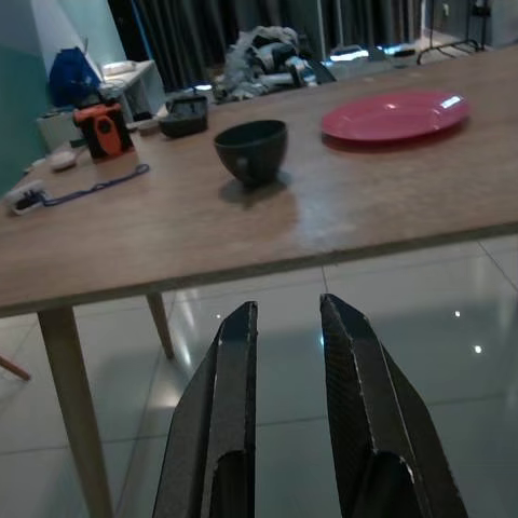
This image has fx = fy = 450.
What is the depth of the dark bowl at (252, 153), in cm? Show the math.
Physical size ≈ 8.6 cm
Opposite edges: (218, 153), (285, 153)
Size in the image = 285 - 218 = 67 px
Depth = focal length * physical size / size in the image = 450 * 8.6 / 67 = 57.8 cm
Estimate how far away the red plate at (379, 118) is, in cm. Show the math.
Physical size ≈ 21.9 cm
Opposite edges: (321, 127), (469, 106)
Size in the image = sqrt((469 - 321)^2 + (127 - 106)^2) = 149 px
Depth = focal length * physical size / size in the image = 450 * 21.9 / 149 = 66.1 cm
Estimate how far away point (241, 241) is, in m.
0.479
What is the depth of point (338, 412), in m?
0.084
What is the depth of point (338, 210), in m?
0.494
